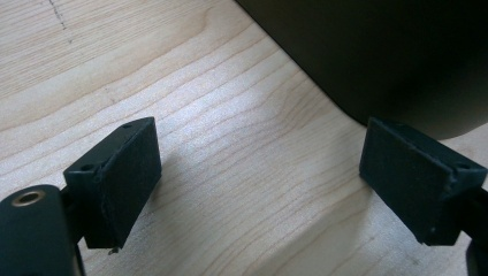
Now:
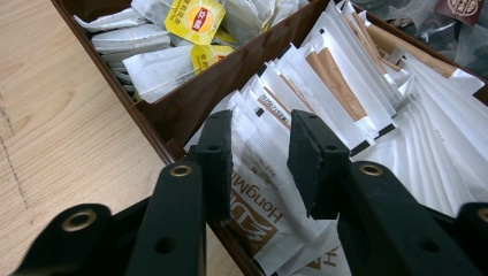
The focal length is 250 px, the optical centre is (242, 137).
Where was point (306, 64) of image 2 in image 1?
out of view
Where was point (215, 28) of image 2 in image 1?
out of view
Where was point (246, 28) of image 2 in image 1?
out of view
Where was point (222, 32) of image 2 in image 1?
out of view
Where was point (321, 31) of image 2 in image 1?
out of view
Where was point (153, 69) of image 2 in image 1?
out of view
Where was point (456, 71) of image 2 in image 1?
out of view
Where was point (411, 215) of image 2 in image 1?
on the gripper
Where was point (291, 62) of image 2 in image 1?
out of view
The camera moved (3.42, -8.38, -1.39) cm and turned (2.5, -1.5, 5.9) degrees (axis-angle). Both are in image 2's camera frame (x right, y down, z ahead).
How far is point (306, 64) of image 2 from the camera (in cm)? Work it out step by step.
Match in image 1: out of view, so can't triangulate
Depth ≈ 12.7 cm
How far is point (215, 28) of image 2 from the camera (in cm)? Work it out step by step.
Match in image 1: out of view, so can't triangulate
Depth ≈ 14.7 cm
